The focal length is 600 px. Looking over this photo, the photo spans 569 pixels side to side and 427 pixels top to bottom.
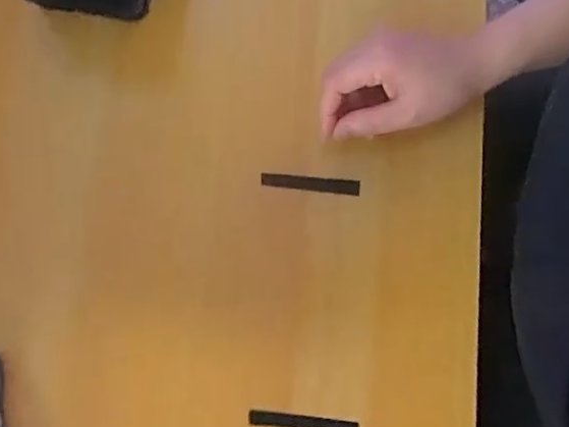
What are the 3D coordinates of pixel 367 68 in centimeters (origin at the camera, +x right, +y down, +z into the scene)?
(5.6, -9.8, 40.0)

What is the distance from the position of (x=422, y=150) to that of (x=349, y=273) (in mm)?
105

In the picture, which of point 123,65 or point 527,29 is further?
point 123,65

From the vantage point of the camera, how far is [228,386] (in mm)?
423

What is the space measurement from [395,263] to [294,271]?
2.87 inches

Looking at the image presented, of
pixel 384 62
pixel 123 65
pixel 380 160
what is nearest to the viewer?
pixel 384 62

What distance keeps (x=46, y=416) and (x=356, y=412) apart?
0.683 ft

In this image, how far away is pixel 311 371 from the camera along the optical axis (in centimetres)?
42.3

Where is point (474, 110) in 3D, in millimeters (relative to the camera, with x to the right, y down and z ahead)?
(139, -75, 431)

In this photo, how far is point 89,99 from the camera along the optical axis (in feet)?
1.595

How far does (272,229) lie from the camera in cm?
44.5

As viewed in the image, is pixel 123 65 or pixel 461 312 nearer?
pixel 461 312

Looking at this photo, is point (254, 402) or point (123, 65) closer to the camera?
point (254, 402)

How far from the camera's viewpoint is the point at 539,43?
418 mm

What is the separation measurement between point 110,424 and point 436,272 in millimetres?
245

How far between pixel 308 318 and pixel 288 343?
23 mm

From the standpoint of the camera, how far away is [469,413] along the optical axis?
39.0 cm

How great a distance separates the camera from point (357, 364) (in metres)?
0.420

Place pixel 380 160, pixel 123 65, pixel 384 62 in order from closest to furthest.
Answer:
pixel 384 62 < pixel 380 160 < pixel 123 65

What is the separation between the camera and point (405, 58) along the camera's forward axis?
0.403 meters

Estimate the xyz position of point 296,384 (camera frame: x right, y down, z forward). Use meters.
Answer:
(0.009, 0.118, 0.422)

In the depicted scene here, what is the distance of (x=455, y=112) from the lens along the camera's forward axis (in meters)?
0.430

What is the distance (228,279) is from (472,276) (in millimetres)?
174
